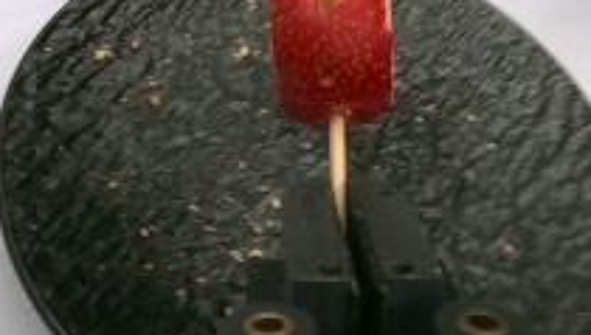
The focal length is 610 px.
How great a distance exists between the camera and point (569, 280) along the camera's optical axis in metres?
0.194

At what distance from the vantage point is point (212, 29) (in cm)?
23.1

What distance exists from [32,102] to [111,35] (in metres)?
0.041

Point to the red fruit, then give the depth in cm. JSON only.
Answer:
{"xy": [330, 29], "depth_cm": 9.5}

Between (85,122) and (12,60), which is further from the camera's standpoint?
(12,60)

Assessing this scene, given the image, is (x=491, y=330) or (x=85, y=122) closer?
(x=491, y=330)

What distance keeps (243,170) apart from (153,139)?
1.23 inches

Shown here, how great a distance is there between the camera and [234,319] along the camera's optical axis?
0.072 meters

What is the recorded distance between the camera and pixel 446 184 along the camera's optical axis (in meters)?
0.216

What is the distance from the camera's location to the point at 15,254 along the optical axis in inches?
6.10

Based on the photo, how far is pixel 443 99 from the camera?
238mm

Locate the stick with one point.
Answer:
(339, 164)

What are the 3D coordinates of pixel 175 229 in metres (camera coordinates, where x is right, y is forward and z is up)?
(-0.036, 0.182, -0.019)

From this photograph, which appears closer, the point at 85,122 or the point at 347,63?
the point at 347,63

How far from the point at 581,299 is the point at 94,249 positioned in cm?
14.7

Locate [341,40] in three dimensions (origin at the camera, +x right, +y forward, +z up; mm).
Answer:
(7, 95, 19)

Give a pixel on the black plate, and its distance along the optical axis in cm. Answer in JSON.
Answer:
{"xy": [99, 178], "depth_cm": 18.2}

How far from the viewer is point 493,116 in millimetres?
235

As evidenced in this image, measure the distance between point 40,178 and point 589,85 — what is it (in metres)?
0.234

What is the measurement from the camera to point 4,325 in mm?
166
